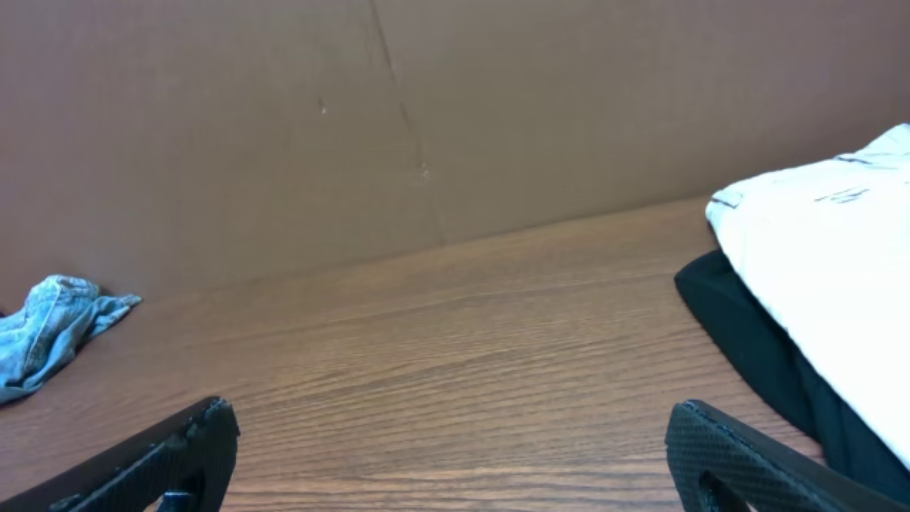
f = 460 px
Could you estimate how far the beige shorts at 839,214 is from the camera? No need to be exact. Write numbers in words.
Fifteen inches

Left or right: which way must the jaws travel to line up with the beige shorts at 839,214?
Right

